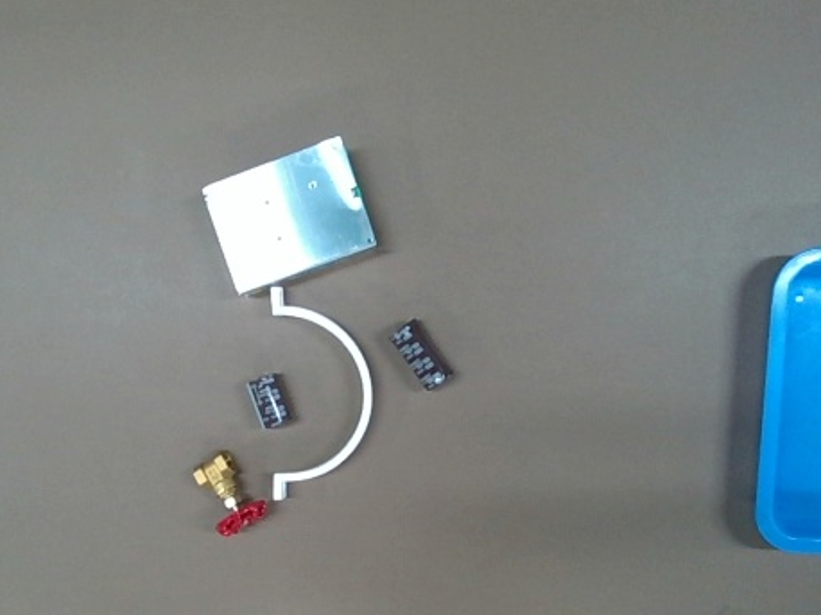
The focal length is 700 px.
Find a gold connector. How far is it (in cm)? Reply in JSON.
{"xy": [217, 472], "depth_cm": 65.3}
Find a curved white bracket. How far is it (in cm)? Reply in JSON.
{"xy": [282, 307], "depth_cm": 63.0}
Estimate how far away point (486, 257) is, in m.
0.631
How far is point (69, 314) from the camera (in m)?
0.671
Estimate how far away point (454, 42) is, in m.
0.614
